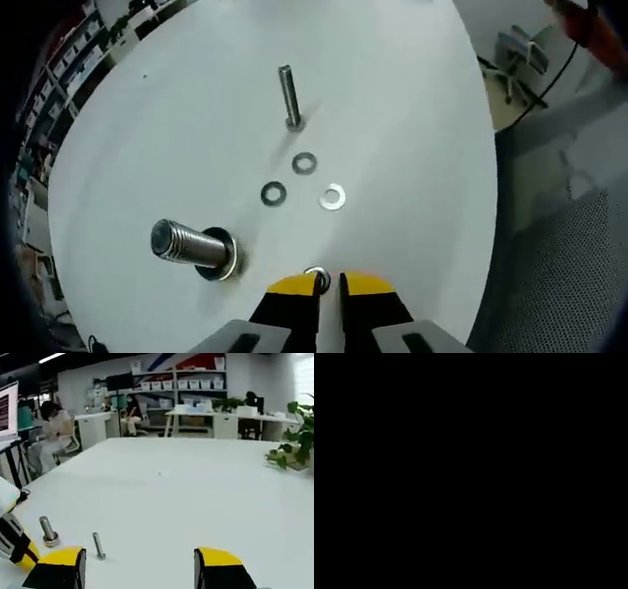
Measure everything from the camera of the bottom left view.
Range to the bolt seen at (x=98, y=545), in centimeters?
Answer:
29.2 centimeters
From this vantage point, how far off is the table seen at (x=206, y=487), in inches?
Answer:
21.8 inches
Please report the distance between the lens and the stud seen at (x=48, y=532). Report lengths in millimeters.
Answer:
311 millimeters
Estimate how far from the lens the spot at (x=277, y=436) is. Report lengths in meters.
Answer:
2.836 meters
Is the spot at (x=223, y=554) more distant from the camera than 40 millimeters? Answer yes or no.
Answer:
yes
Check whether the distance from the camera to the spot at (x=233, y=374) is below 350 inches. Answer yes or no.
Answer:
yes
